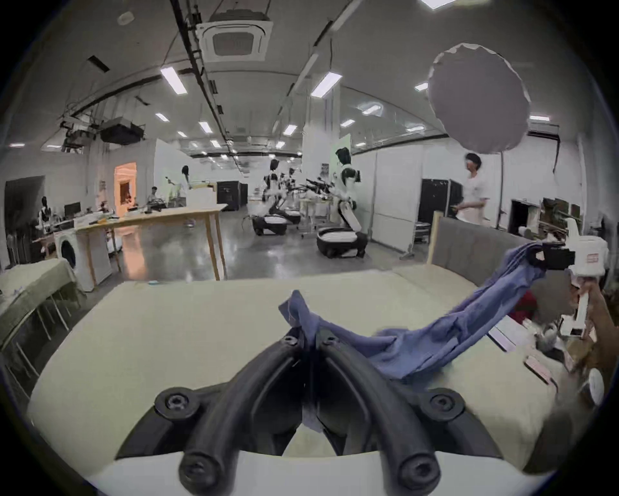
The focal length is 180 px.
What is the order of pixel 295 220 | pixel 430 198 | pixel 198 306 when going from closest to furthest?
1. pixel 198 306
2. pixel 430 198
3. pixel 295 220

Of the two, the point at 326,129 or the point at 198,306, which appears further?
the point at 326,129

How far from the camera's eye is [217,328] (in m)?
0.509

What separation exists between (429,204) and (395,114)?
18.191ft

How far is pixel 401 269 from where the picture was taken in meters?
1.056

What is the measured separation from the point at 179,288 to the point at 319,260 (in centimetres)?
191.9

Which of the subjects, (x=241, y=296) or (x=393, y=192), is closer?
(x=241, y=296)

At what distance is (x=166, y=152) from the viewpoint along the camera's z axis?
481.2 centimetres

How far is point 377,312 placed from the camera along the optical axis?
2.101 ft

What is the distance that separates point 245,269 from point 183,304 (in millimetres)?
1530

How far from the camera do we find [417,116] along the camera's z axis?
582.0cm

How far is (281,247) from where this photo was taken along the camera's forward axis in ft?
9.727

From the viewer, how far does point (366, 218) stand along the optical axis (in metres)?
3.521

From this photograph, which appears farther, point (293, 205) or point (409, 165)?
point (293, 205)

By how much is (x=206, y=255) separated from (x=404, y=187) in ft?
10.770

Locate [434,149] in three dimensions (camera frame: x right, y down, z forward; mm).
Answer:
(4847, -3856, 5368)

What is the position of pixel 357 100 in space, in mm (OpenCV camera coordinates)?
(1933, -5965, 5660)

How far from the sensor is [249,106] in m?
6.168

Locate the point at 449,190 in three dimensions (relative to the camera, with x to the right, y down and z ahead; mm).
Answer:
(3045, -1265, 3097)

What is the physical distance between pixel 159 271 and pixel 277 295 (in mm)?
2172

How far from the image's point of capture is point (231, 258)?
2.439m

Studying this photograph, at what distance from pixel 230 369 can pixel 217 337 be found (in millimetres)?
133

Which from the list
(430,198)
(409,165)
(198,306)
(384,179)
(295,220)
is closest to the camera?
(198,306)
